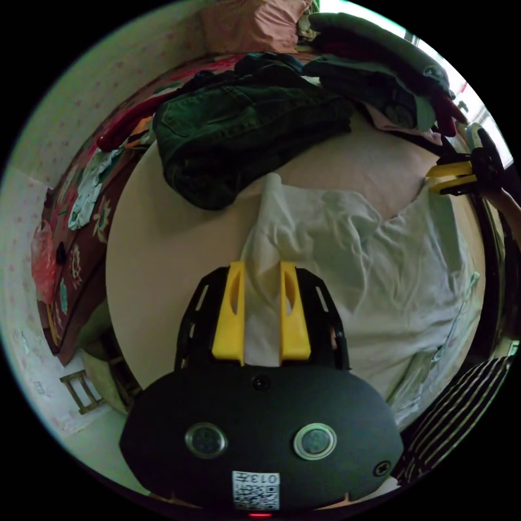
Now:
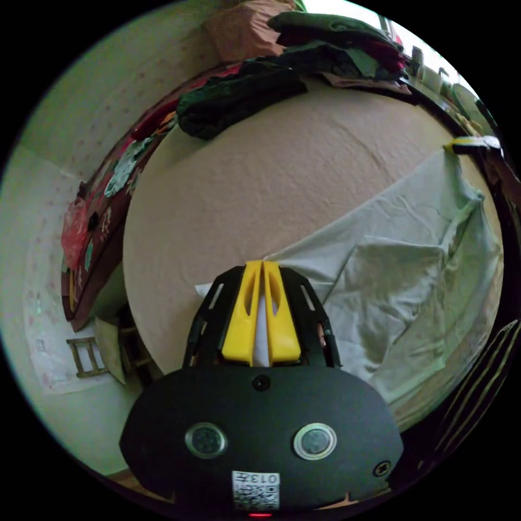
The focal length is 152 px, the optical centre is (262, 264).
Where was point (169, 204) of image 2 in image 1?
[176, 317]
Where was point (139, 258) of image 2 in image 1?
[153, 368]
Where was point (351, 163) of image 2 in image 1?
[398, 284]
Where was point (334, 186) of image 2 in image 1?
[380, 319]
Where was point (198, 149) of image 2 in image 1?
[200, 220]
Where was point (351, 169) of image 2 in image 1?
[396, 292]
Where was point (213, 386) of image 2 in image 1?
on the gripper
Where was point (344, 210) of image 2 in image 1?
[381, 342]
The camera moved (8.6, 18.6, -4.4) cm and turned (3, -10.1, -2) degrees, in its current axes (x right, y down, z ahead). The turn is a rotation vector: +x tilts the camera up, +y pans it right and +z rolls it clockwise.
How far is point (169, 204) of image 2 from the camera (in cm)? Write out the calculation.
In image 1: (176, 317)
Lens distortion: too large to triangulate
Depth by eye ≈ 23.8 cm
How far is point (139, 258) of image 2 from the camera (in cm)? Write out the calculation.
In image 1: (153, 368)
Lens distortion: too large to triangulate
Depth by eye ≈ 23.9 cm
